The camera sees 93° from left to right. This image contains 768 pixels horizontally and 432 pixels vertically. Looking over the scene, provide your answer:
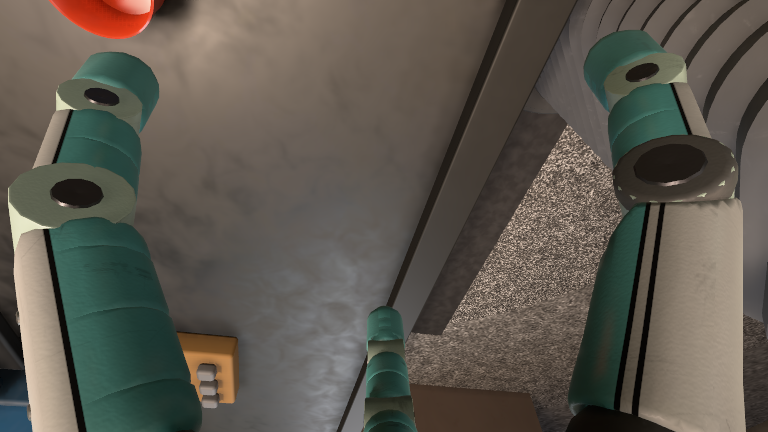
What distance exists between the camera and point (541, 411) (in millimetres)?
3049

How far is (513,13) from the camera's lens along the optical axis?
366 mm

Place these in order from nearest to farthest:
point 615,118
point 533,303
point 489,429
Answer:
point 615,118, point 533,303, point 489,429

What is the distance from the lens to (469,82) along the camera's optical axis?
1.454 feet

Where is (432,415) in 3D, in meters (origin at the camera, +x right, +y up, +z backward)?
(0.334, -1.373, -2.514)

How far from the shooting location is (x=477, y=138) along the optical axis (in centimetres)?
45.3

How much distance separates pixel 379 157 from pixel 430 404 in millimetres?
2519

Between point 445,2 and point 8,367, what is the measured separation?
1.080 meters

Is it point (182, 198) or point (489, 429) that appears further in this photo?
point (489, 429)

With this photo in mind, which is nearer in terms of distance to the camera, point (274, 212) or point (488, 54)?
point (488, 54)

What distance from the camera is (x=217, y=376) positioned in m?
0.781

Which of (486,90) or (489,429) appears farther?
(489,429)

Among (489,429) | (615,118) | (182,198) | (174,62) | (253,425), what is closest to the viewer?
(615,118)

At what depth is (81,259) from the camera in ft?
0.187

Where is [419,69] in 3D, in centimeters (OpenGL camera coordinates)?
(4.2, 17.3, -43.1)

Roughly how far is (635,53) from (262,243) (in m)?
0.582

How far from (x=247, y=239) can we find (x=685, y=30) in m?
0.613

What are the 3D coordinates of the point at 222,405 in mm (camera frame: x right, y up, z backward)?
(-434, -510, -983)

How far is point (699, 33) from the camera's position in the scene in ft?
1.156

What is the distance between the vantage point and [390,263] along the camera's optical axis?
0.645 m

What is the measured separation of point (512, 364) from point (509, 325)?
19.39 inches

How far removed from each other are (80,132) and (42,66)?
494mm

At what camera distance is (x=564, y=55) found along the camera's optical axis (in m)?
0.633
